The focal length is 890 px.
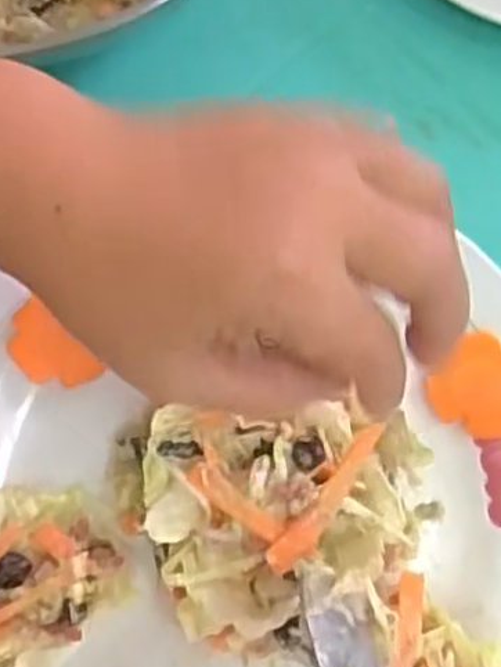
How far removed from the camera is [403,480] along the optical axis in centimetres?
33.8

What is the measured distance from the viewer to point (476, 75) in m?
0.369

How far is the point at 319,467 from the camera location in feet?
0.979

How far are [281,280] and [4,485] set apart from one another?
18.0cm

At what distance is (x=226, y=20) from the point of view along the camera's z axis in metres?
0.366

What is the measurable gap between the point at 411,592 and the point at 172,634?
3.42 inches

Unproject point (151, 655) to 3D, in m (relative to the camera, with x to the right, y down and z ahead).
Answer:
(-0.033, 0.112, 0.330)

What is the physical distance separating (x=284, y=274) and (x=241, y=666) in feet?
0.591

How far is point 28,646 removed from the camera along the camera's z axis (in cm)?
30.6

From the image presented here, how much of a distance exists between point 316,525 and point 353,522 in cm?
1.8

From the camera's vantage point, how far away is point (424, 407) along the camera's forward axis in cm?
34.1

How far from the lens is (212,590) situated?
0.305 m

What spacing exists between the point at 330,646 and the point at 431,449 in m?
0.119

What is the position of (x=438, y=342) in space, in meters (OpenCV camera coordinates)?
(0.052, 0.002, 0.246)

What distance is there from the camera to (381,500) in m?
0.304

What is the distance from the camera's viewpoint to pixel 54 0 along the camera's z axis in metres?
0.361

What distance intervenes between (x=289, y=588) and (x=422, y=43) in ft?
0.751

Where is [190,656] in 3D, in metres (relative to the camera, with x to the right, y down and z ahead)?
(-0.020, 0.113, 0.331)
